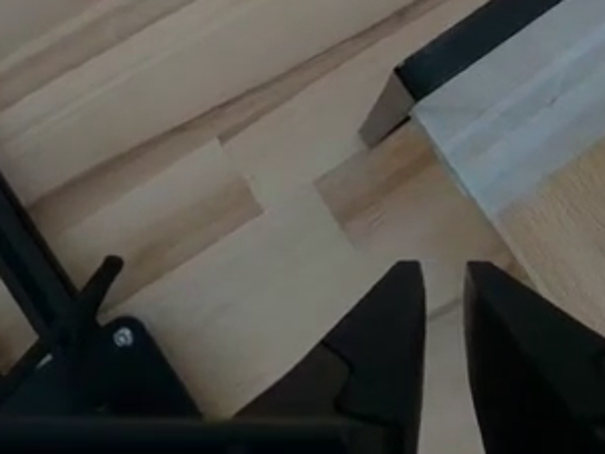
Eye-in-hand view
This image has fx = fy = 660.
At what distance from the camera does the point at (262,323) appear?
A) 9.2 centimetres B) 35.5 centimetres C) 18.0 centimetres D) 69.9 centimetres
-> B) 35.5 centimetres
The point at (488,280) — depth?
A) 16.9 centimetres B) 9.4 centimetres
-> B) 9.4 centimetres
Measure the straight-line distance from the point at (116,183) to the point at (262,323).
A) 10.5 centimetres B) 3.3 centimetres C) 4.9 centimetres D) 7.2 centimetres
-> A) 10.5 centimetres
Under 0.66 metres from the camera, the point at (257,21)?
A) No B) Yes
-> B) Yes
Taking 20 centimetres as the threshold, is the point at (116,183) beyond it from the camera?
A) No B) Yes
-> B) Yes
